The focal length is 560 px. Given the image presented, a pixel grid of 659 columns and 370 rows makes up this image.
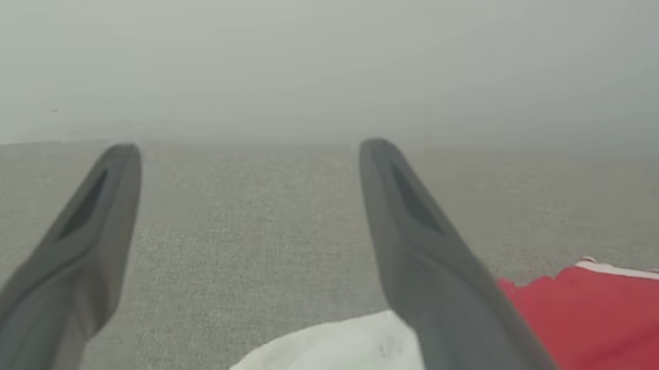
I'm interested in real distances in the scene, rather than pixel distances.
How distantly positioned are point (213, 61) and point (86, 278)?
22.34 inches

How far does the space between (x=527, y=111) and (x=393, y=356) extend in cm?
43.7

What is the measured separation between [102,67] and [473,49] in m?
0.423

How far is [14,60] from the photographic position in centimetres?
62.0

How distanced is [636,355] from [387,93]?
40.8 centimetres

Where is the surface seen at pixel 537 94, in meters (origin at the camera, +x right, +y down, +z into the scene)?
(0.228, -0.101, 0.626)

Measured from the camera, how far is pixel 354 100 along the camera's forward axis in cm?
63.5

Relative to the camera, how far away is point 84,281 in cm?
7.6

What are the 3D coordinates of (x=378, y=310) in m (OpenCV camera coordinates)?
(0.025, 0.065, 0.306)

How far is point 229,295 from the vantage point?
31.2 centimetres

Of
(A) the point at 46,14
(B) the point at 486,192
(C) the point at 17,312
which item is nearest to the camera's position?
(C) the point at 17,312

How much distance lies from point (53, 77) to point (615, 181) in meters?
0.592

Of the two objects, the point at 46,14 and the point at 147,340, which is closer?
the point at 147,340

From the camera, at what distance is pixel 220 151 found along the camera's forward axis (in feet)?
1.500

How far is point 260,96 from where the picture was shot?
63.7cm

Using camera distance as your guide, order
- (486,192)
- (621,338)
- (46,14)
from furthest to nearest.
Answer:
(46,14) → (486,192) → (621,338)

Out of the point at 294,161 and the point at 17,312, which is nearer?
the point at 17,312

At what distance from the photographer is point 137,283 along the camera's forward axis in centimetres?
31.7

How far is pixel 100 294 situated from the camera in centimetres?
8.1

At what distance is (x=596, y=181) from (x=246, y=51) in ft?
1.214

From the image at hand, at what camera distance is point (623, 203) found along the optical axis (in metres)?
0.397

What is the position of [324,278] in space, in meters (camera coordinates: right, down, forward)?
(-0.004, 0.053, 0.326)

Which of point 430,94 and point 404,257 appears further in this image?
point 430,94
